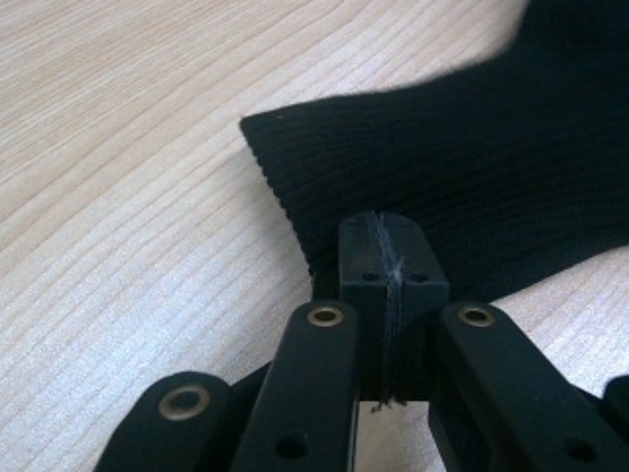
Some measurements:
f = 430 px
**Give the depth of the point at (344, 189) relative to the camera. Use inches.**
4.2 in or so.

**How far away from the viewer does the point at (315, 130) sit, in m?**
It's about 0.121 m away.

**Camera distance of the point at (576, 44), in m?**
Looks like 0.150 m.

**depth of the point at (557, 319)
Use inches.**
About 4.4 in.

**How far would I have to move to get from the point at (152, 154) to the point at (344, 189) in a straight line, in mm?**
~70 mm

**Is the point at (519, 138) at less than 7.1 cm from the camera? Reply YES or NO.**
NO.

